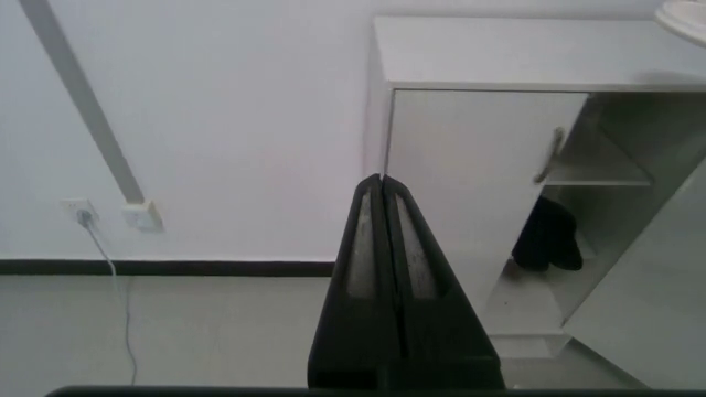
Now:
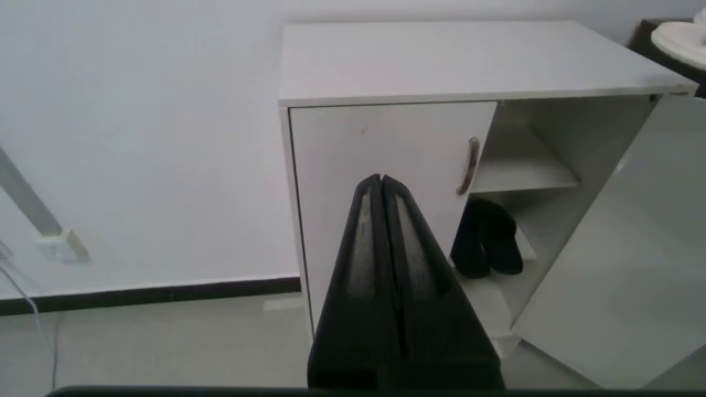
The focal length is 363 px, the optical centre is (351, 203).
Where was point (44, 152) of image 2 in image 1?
[142, 127]
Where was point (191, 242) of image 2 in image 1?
[256, 219]
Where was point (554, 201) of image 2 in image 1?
[621, 200]
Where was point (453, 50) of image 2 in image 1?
[540, 44]
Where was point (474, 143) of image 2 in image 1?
[560, 133]
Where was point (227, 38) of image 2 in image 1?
[317, 27]
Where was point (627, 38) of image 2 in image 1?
out of view
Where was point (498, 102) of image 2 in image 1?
[589, 93]
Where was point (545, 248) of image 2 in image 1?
[608, 247]
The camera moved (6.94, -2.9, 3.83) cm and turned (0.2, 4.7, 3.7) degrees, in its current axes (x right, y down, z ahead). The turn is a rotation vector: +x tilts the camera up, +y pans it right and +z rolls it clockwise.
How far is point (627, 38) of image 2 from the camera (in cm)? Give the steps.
In image 1: out of view, so can't triangulate
Depth by eye: about 65.6 cm
